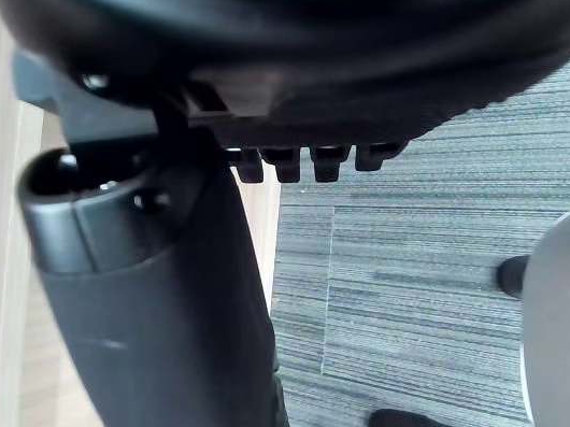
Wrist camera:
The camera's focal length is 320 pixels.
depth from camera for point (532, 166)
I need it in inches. 19.2 inches.
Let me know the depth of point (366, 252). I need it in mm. 579 millimetres.
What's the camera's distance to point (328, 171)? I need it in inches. 4.9 inches.
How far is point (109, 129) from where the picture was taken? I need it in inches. 2.1 inches.
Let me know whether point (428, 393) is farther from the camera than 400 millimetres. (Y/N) Y.
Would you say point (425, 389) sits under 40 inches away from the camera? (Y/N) Y.
